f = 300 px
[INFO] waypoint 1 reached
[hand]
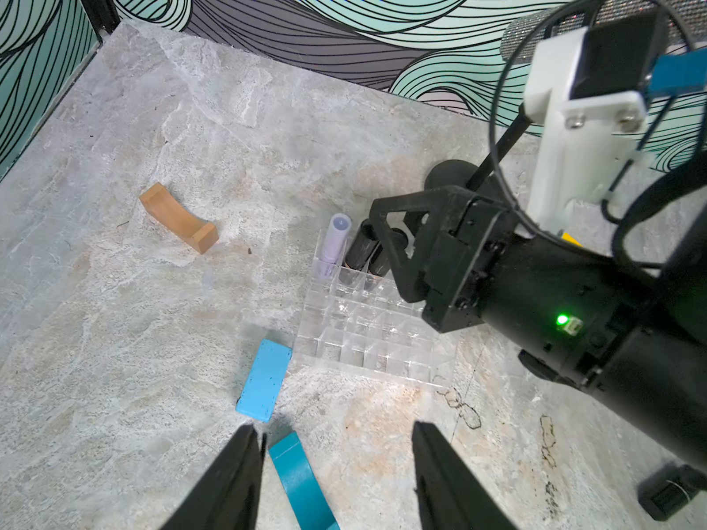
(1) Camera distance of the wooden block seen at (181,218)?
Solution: Roughly 296 mm.
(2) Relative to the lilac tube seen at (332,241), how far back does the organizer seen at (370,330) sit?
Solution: Roughly 67 mm.
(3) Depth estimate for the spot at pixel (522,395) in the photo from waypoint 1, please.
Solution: Roughly 329 mm.
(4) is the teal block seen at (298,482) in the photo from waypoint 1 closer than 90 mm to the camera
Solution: No.
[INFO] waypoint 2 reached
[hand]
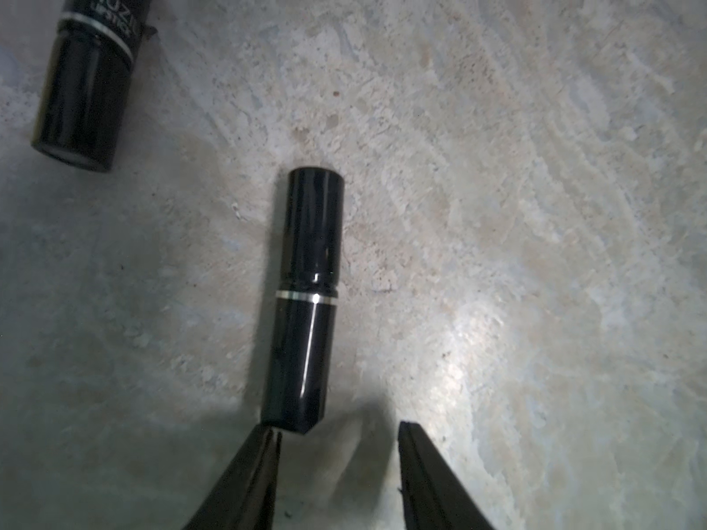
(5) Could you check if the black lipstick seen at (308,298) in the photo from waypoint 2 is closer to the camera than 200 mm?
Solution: Yes.
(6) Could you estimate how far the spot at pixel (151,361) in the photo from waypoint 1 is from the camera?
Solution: Roughly 248 mm.
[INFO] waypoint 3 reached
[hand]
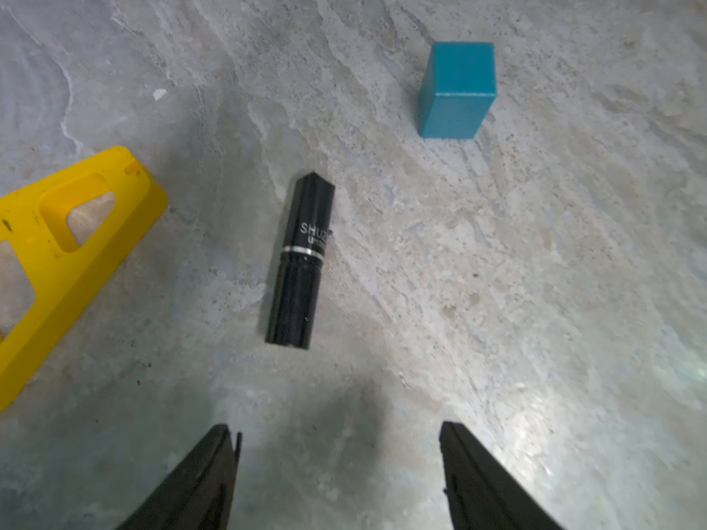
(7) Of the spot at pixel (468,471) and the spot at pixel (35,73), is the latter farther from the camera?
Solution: Yes.
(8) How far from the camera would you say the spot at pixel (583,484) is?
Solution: Roughly 127 mm.
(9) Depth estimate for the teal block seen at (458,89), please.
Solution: Roughly 142 mm.
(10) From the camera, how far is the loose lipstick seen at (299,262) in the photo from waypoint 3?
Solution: Roughly 130 mm.
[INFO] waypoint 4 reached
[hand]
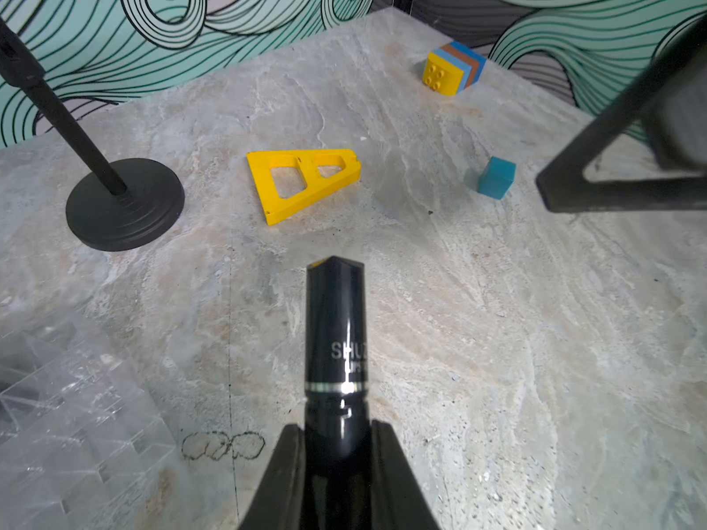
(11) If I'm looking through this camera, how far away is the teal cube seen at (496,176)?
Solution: Roughly 359 mm.
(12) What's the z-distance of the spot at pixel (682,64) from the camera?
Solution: Roughly 112 mm.
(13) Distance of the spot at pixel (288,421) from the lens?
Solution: Roughly 229 mm.
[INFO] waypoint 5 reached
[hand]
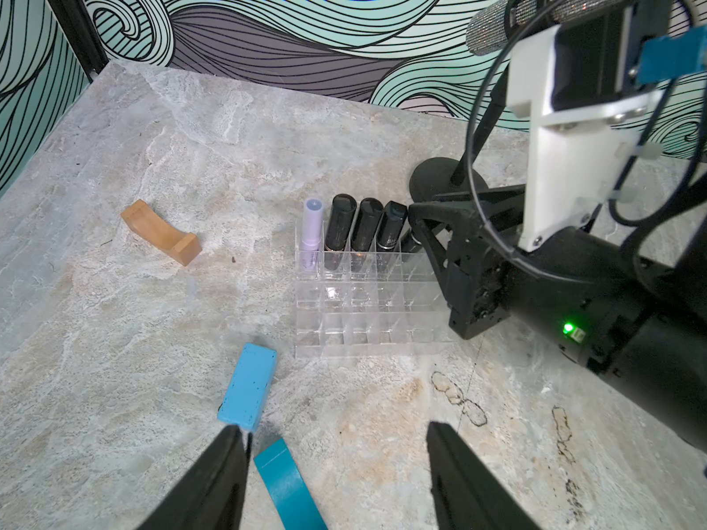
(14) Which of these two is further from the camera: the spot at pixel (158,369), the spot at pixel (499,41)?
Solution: The spot at pixel (499,41).
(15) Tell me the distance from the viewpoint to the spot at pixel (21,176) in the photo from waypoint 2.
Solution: Roughly 101 mm.
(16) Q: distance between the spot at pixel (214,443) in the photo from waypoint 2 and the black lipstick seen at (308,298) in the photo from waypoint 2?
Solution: Roughly 58 mm.
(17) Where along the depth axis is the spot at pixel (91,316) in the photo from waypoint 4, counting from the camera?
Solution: Roughly 253 mm.
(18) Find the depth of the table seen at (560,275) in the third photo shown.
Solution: Roughly 149 mm.
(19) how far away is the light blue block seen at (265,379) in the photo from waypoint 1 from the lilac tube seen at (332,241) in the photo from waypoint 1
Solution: Roughly 119 mm.
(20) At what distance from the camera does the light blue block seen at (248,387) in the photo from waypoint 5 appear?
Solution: Roughly 225 mm.
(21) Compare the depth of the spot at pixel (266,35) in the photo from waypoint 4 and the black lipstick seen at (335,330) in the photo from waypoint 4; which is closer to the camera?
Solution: The black lipstick seen at (335,330) in the photo from waypoint 4.
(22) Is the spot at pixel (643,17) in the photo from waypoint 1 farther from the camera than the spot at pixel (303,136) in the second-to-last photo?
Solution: No.
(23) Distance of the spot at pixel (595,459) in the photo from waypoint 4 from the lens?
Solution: Roughly 242 mm.
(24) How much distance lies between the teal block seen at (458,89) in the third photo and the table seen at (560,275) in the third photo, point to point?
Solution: Roughly 96 mm.
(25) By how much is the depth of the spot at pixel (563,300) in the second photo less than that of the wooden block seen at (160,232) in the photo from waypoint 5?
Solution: 170 mm.
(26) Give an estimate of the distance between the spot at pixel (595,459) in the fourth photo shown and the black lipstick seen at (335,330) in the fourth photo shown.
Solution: Roughly 279 mm.
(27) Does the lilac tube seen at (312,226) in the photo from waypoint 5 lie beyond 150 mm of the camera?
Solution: Yes.
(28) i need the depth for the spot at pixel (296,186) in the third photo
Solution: Roughly 144 mm.
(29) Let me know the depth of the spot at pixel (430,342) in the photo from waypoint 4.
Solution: Roughly 274 mm.
